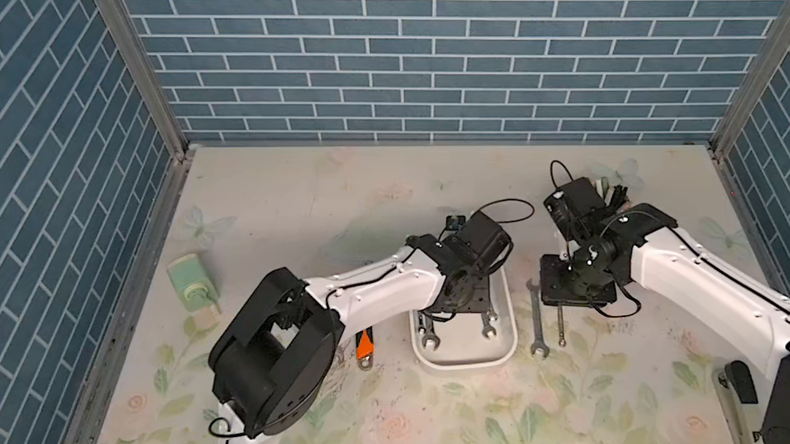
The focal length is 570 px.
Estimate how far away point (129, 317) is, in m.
1.002
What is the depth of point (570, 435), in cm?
85.4
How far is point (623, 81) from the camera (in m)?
1.143
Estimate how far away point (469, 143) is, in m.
1.274
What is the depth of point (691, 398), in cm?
89.6
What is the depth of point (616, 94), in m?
1.175
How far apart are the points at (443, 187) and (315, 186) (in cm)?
26.3
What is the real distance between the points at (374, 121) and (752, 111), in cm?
78.3
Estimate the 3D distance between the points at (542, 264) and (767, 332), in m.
0.333
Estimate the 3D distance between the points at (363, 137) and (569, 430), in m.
0.726
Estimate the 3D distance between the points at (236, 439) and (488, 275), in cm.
42.6
